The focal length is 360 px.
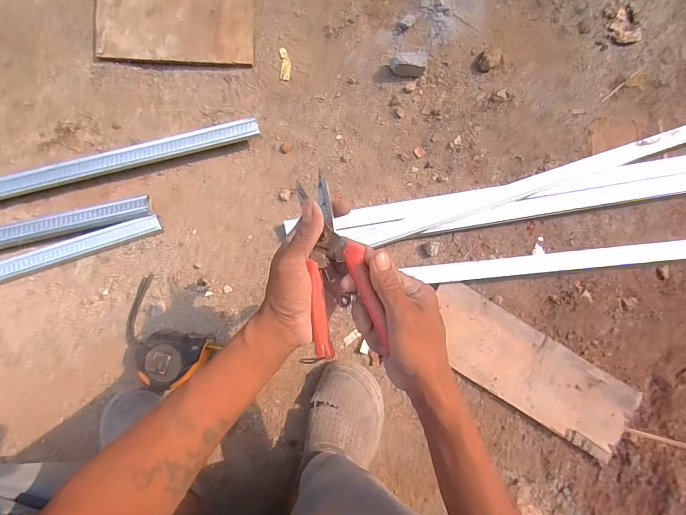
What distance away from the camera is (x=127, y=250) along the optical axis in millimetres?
548

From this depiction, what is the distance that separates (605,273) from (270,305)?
551 mm

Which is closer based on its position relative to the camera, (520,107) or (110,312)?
(110,312)

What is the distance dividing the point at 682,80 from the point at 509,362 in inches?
24.16

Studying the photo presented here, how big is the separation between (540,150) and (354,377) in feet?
1.610

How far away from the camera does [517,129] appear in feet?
2.011

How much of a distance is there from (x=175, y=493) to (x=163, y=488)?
0.012m

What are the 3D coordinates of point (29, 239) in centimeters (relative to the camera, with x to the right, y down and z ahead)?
(-46.4, -2.7, 52.9)

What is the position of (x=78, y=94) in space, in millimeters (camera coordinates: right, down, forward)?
(-426, -262, 575)

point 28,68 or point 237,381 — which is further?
point 28,68

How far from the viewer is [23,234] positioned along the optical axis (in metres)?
0.523

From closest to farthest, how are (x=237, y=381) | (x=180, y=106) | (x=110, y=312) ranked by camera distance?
1. (x=237, y=381)
2. (x=110, y=312)
3. (x=180, y=106)

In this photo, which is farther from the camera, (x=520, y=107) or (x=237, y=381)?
(x=520, y=107)

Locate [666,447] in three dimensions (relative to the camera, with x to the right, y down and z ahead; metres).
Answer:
(0.498, 0.291, 0.549)

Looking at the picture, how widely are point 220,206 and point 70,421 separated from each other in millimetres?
380

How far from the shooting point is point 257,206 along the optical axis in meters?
0.577

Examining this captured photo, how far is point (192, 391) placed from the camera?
29.0 cm

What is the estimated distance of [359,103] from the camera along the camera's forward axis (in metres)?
0.604

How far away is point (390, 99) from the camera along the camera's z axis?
1.984 ft

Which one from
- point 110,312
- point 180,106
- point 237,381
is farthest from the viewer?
point 180,106

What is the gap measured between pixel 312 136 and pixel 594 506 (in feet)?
2.371

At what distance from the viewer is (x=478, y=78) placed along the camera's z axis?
0.621 meters

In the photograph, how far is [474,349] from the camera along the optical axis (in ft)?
1.774
